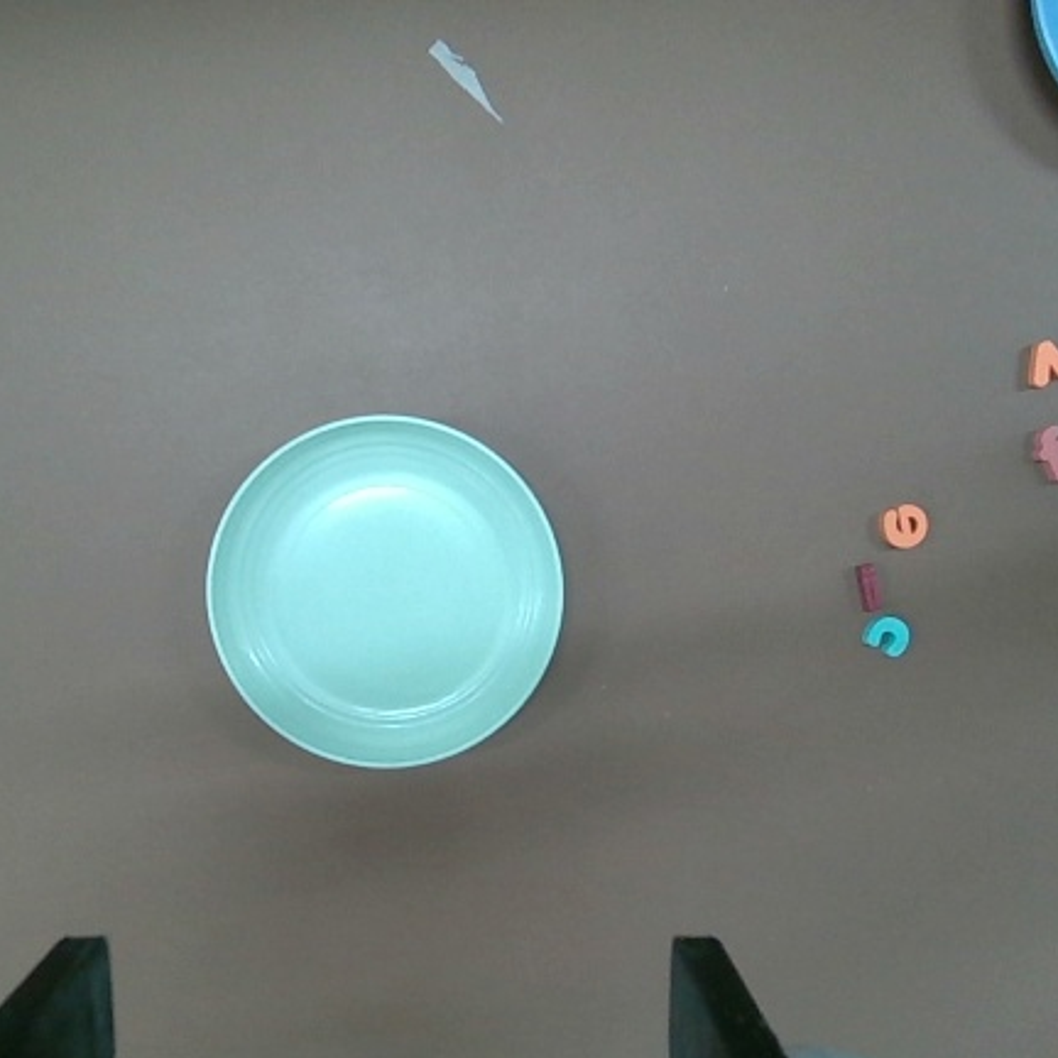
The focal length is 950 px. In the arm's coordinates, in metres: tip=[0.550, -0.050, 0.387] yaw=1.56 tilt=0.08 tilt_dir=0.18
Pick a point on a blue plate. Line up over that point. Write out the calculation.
Blue plate: at (383, 574)
Spot straight below the gripper: (425, 596)
Offset right in the image ≈ -0.024 m
Offset up in the image ≈ 0.014 m
Image right, in the arm's axes = (cos(yaw), sin(yaw)) = (cos(1.56), sin(1.56)) = (0.011, 1.000)
Image up, in the arm's axes = (-sin(yaw), cos(yaw)) = (-1.000, 0.011)
Move = offset right * image right + offset up * image up = -0.024 * (0.011, 1.000) + 0.014 * (-1.000, 0.011) = (-0.014, -0.024) m
Target = tip + move = (0.550, -0.050) + (-0.014, -0.024) = (0.536, -0.074) m
Length of the move = sqrt((-0.014)^2 + (-0.024)^2) = 0.028 m
Lined up already (within 0.02 m)? 0.028 >= 0.02, so no
